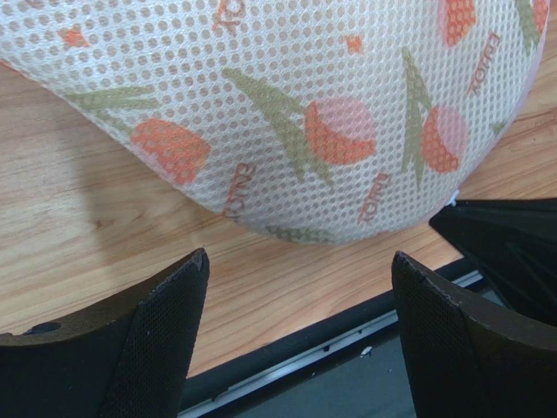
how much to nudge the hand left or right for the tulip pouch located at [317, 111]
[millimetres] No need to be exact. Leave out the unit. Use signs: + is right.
6
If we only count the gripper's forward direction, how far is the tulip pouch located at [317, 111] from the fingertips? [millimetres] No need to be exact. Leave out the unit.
22
